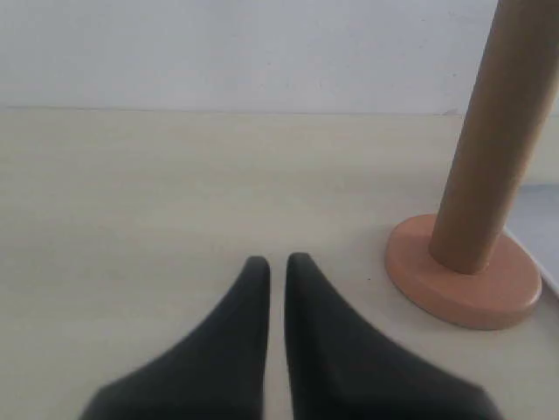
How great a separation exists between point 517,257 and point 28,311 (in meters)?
0.40

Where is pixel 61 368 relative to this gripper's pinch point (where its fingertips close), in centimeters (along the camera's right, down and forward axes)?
(-14.6, 8.7, 17.1)

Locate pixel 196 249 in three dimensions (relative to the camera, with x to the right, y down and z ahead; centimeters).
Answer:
(-7.5, 5.5, 39.7)

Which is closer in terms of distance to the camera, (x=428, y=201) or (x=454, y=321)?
(x=454, y=321)

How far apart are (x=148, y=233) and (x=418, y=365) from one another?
37.8cm

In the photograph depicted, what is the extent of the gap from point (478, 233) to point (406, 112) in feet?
1.26

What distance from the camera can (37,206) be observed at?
0.44 meters

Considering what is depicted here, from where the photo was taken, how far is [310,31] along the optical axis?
611 mm

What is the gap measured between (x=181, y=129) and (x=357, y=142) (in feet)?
0.82

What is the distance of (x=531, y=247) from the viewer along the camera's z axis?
42.4 cm

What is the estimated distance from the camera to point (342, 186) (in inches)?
19.78

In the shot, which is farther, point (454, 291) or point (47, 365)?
point (454, 291)

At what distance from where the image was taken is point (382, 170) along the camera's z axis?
1.776 ft

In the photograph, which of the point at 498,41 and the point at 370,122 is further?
the point at 370,122

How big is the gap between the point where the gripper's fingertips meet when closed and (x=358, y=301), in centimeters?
25.0

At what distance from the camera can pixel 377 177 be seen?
0.53m

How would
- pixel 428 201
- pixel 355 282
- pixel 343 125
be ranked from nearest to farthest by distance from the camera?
pixel 355 282 < pixel 428 201 < pixel 343 125

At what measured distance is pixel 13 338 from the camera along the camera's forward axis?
309mm

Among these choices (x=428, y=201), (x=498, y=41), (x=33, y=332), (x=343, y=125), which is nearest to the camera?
(x=498, y=41)

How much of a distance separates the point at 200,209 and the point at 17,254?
0.17m

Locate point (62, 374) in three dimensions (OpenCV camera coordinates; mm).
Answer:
(-142, 122, 287)

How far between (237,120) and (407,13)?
28.5 cm

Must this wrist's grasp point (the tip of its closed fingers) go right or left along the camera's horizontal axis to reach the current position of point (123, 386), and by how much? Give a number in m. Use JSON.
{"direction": "left", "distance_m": 0.022}

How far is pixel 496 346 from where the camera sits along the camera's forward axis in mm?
324

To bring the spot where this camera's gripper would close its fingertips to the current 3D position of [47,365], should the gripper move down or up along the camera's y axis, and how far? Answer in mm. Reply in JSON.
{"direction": "down", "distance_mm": 86}

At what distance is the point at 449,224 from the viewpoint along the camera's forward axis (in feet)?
1.16

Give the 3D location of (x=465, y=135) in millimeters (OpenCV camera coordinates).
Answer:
(138, -40, 317)
